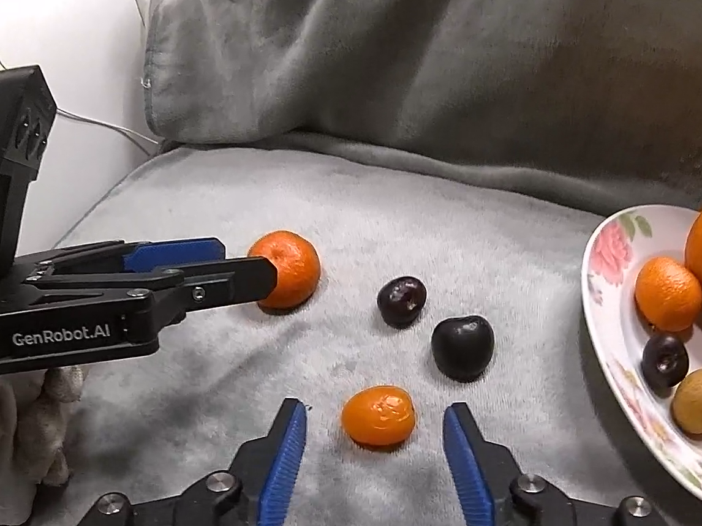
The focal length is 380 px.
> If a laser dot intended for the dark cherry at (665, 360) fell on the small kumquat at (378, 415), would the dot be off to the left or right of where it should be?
left
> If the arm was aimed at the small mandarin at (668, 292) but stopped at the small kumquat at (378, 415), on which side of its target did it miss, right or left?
left
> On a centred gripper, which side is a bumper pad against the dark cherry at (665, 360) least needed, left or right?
left
